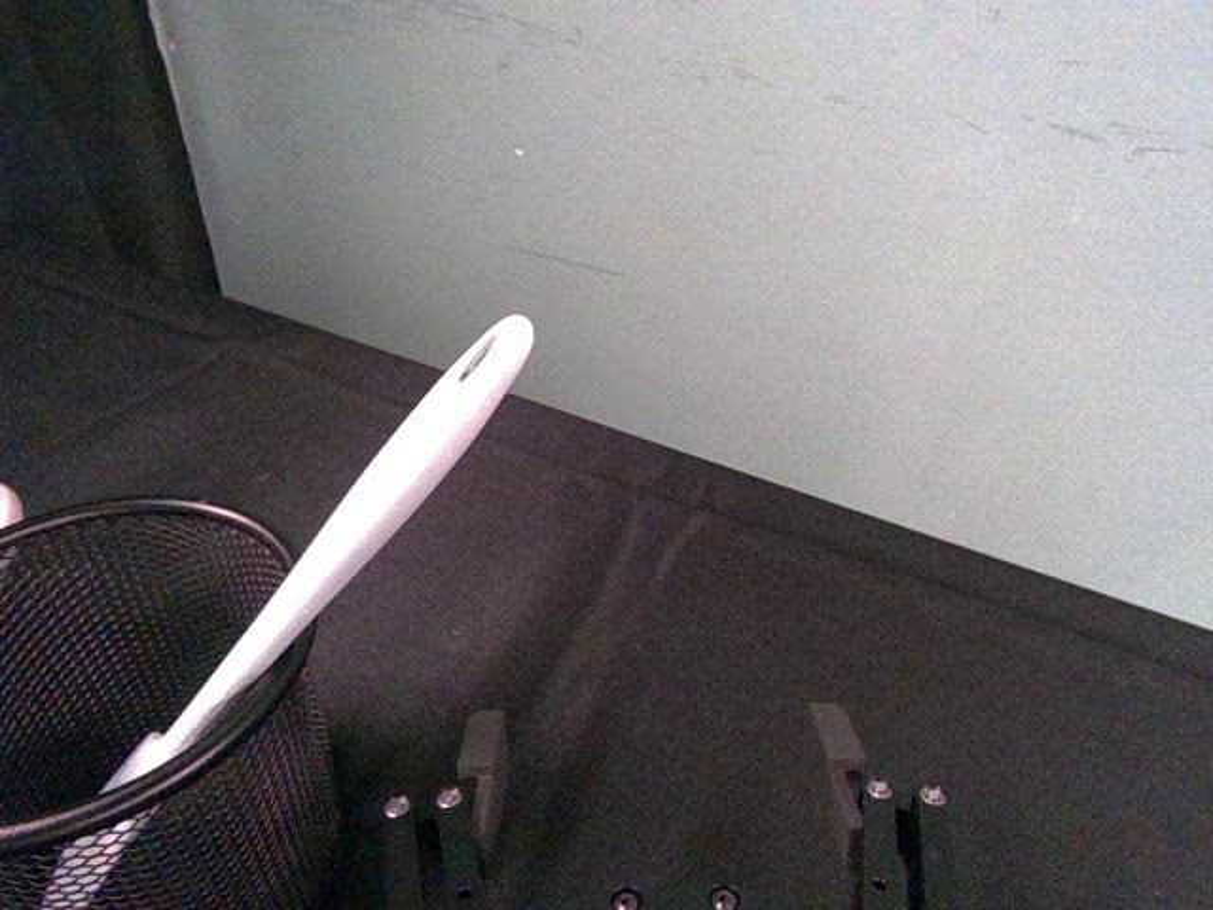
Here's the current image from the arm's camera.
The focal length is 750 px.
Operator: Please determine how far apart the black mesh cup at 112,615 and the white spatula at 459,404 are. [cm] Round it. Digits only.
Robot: 12
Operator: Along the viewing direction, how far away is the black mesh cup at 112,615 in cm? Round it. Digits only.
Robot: 19
